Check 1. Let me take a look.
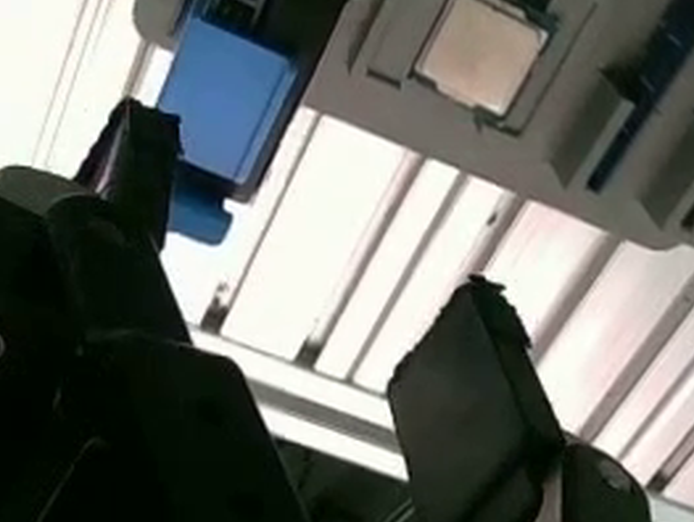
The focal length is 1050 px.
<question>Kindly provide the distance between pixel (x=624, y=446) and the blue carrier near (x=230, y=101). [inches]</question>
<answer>11.9</answer>
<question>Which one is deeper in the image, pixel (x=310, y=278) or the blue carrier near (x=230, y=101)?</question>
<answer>pixel (x=310, y=278)</answer>
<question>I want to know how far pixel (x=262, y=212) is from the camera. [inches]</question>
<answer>15.2</answer>
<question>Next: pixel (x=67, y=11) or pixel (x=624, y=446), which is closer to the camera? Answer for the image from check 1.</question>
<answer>pixel (x=67, y=11)</answer>
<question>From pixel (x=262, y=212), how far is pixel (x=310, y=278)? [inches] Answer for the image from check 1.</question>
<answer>1.2</answer>
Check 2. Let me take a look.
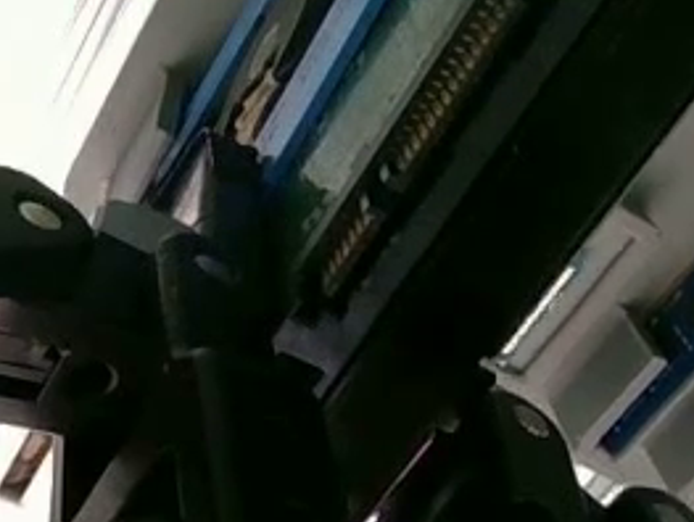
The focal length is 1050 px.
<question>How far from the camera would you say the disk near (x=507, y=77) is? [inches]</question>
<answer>4.2</answer>
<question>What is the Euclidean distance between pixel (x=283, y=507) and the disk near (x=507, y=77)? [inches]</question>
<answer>2.0</answer>
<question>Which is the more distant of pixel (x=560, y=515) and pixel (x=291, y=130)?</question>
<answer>pixel (x=291, y=130)</answer>
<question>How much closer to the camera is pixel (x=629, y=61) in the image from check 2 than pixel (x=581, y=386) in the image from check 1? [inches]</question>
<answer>12.8</answer>
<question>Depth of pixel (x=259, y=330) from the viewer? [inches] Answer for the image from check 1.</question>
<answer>16.0</answer>
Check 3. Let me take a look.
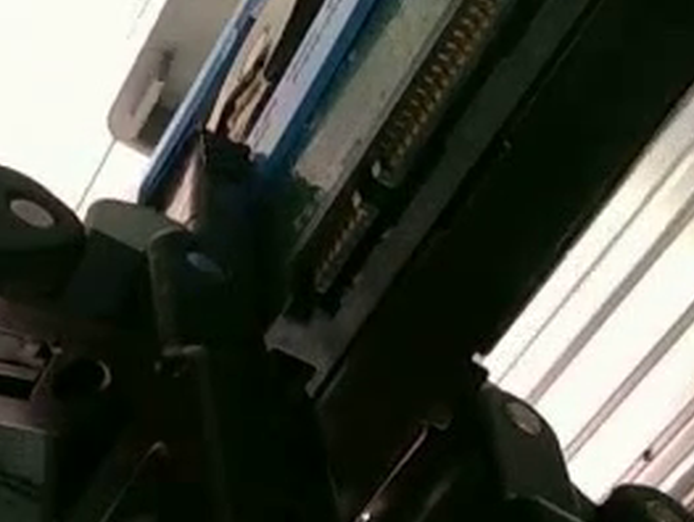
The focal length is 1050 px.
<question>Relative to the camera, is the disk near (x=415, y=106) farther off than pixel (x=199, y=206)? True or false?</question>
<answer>False.</answer>
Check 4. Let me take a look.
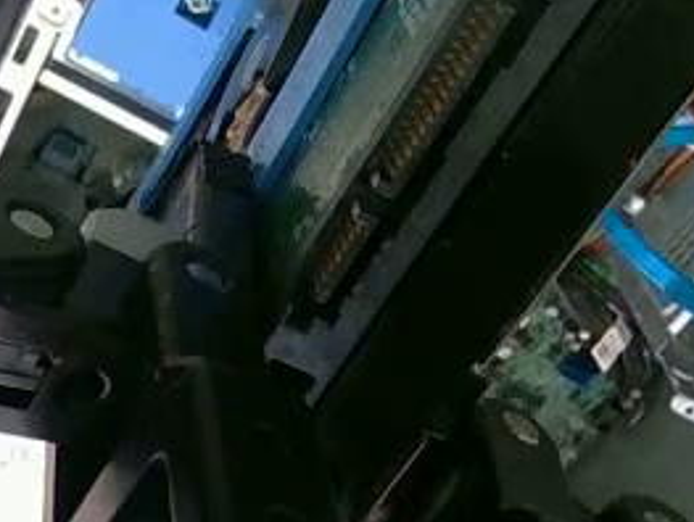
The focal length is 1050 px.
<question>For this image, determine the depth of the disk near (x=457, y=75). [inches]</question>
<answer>4.6</answer>
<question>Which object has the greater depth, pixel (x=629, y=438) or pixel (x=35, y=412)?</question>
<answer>pixel (x=629, y=438)</answer>
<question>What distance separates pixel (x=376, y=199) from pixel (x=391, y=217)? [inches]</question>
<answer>0.1</answer>
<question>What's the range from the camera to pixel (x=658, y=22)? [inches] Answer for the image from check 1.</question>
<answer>13.6</answer>
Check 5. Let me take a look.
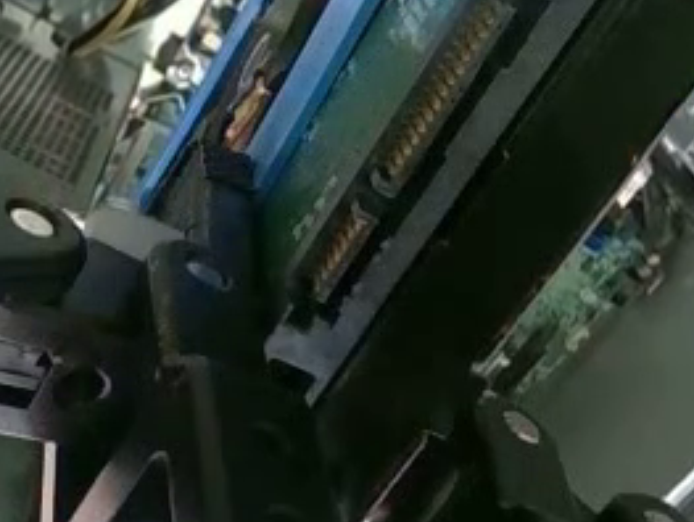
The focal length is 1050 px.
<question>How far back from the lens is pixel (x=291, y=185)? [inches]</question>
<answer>5.6</answer>
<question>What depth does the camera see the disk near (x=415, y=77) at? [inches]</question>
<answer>4.7</answer>
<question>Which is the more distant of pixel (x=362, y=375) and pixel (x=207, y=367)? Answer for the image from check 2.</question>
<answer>pixel (x=362, y=375)</answer>
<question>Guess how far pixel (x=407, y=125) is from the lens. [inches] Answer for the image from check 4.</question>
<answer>4.7</answer>
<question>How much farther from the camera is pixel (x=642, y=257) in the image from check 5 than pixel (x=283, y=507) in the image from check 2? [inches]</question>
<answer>16.9</answer>
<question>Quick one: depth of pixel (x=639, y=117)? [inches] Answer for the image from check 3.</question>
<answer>4.3</answer>
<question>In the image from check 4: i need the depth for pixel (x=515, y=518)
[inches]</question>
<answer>4.1</answer>
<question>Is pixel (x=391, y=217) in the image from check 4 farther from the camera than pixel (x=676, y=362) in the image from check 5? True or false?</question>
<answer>False.</answer>
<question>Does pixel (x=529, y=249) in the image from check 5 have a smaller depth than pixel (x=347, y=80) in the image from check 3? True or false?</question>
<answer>True.</answer>
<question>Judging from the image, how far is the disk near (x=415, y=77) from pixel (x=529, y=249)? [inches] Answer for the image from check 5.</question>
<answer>0.9</answer>
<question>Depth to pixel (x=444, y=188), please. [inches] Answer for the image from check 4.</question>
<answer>4.6</answer>
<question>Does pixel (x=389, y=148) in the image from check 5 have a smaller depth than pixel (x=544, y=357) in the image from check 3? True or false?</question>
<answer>True.</answer>
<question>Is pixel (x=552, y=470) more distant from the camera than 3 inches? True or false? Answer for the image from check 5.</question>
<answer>True.</answer>
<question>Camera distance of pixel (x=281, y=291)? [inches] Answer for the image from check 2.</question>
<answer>4.9</answer>
